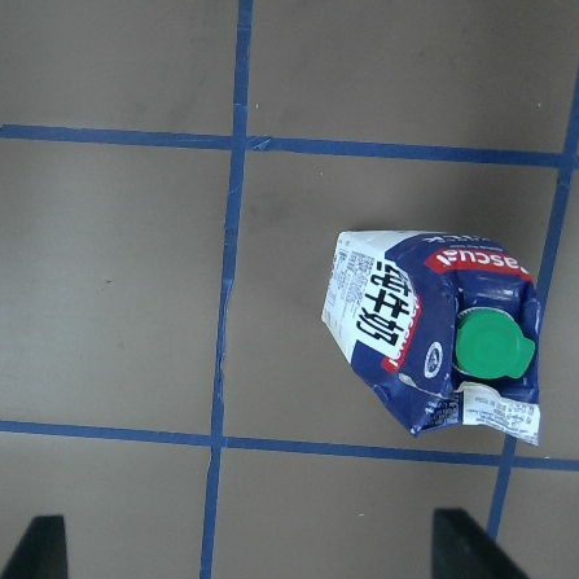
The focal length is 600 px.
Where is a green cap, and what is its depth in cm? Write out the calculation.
Location: (492, 350)
Opposite edges: (456, 343), (534, 343)
Apparent size = 534 - 456 = 78 px
Actual size ≈ 3.4 cm
Distance = focal length · actual size / apparent size = 600 · 3.4 / 78 = 26.2 cm
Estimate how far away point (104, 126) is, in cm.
43.6
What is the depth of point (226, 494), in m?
0.51
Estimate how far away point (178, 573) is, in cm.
52.6
